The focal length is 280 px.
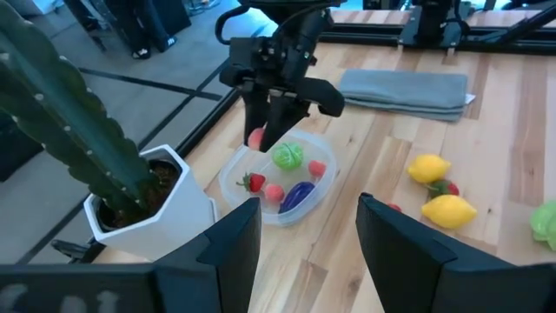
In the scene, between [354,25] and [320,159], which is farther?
[354,25]

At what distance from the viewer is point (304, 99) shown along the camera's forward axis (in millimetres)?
323

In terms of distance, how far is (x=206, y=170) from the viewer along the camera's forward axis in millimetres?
546

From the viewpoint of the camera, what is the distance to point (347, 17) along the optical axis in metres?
0.815

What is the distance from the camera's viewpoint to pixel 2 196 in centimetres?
205.9

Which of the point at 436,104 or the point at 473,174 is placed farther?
the point at 436,104

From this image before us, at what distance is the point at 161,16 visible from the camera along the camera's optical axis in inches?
125.13

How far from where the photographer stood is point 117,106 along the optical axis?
101.32 inches

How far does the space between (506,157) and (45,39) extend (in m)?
0.578

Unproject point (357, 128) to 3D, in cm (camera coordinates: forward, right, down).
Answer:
(53.2, 14.5, -5.9)

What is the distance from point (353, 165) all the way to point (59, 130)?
396 mm

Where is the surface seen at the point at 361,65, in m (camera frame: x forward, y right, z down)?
(0.660, 0.190, -0.221)

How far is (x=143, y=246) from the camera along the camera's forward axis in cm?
34.8

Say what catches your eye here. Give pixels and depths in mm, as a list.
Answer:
- tub [280,177]: 490 mm

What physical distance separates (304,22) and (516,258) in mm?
384

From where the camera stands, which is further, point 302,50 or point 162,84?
point 162,84

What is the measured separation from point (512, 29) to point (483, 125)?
254mm

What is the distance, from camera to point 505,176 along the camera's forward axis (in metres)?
0.405
